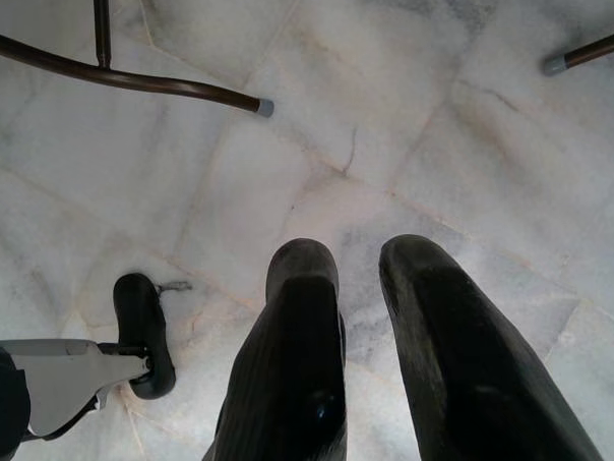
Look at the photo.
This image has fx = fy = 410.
[request] Pick the farther one: the surface at [477, 213] or the surface at [11, 398].
[reply] the surface at [477, 213]
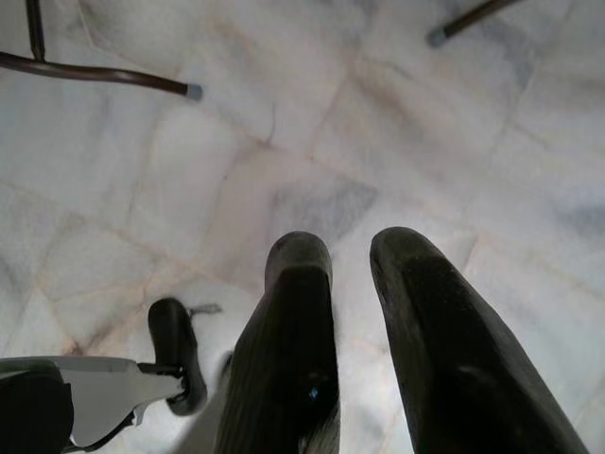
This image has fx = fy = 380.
[request] Pick the farther one: the surface at [464, 280] or the surface at [550, 181].
[reply] the surface at [550, 181]
